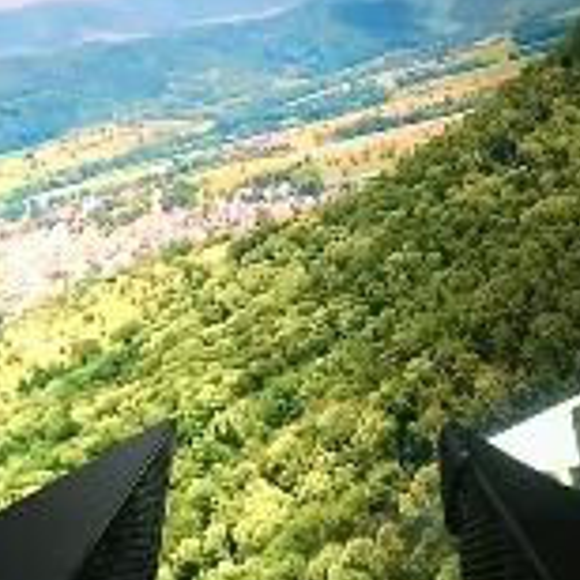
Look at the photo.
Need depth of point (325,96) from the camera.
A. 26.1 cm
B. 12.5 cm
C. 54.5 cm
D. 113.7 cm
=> C
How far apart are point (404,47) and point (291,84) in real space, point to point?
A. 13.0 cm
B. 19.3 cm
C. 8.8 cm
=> C
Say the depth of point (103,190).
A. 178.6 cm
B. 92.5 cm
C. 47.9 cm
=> C
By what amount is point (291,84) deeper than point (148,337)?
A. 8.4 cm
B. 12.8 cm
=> A
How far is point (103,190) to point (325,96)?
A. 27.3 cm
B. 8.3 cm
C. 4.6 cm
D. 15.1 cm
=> D
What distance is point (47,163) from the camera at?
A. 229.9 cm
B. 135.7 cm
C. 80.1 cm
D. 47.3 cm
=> D
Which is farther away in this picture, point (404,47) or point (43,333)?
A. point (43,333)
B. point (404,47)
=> B
